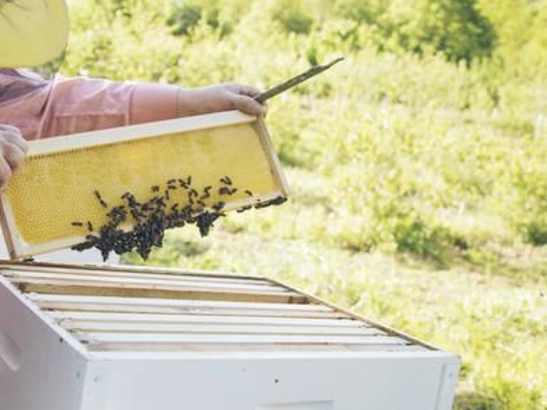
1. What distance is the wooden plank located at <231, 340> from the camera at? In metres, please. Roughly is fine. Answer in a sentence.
Its depth is about 1.5 metres.
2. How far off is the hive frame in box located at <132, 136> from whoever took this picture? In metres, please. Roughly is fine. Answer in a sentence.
The camera is 1.7 metres from the hive frame in box located at <132, 136>.
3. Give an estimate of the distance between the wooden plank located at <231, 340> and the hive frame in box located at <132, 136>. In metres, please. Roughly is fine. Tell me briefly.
Roughly 0.4 metres.
